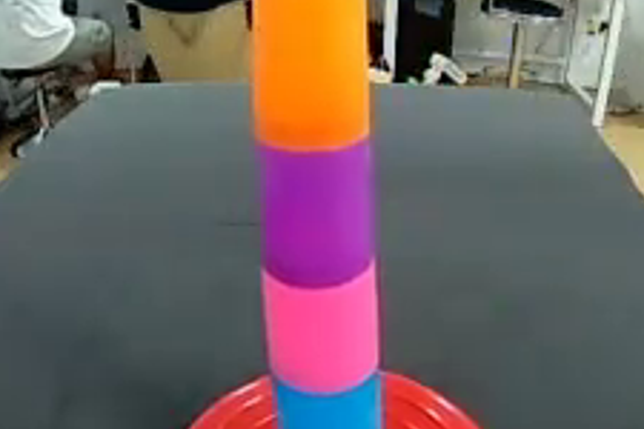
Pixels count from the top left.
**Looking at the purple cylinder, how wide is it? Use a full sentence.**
The purple cylinder measures 33 mm across.

